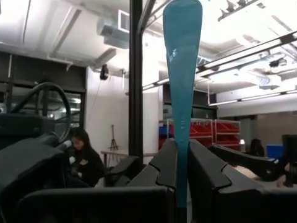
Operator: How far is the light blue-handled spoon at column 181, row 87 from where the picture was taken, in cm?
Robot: 9.3
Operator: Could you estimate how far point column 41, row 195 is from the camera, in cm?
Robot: 3.7
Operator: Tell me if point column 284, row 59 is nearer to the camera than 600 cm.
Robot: yes
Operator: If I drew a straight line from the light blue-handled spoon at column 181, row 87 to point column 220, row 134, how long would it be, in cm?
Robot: 518.2
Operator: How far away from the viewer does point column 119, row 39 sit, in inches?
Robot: 132.2
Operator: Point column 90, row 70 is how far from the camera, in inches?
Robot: 194.2
